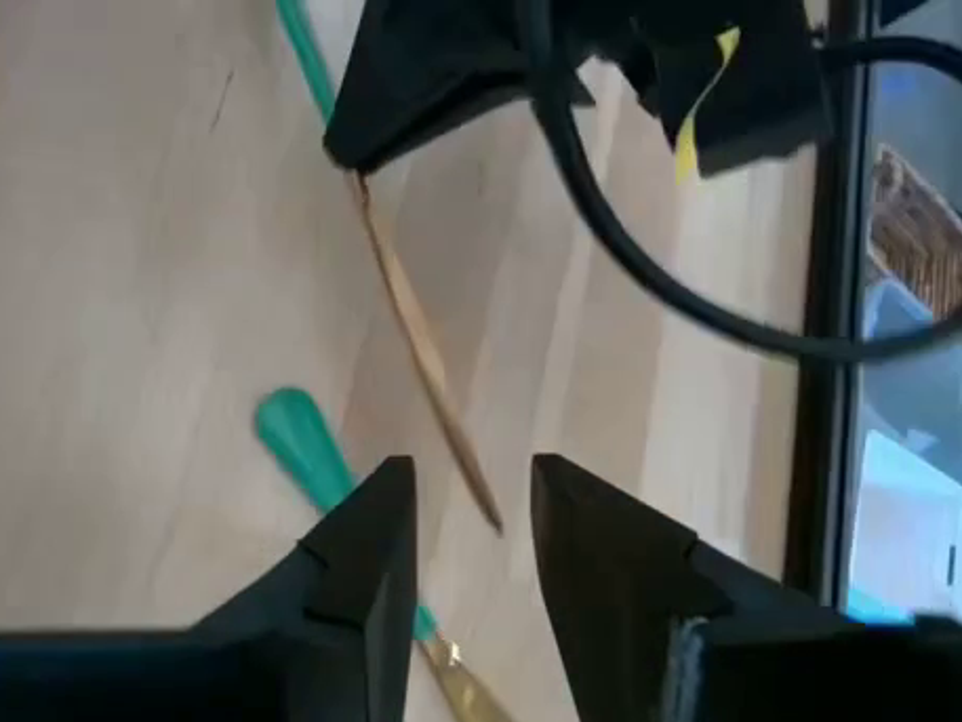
Relative to the gripper, how far over to the left or right is the green-handled utensil at column 295, row 434? (Unit: cm) Answer: 4.9 cm left
After a 5 cm push forward along its pointing axis, is the end effector still shy of the green-handled utensil at column 295, row 434? (Y/N) Answer: Y
